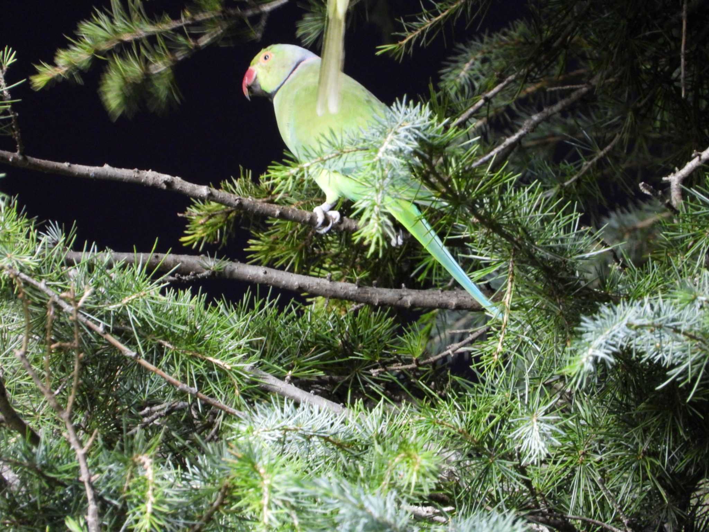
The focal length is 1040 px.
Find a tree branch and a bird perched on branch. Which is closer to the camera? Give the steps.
Tree branch: pixel (286, 279), depth ≈ 90.9 cm
Bird perched on branch: pixel (340, 121), depth ≈ 103.5 cm
Comparison: 90.9 < 103.5
Closer to the camera: tree branch
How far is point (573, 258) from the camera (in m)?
0.72
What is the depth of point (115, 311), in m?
0.77
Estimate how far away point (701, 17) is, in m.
0.98
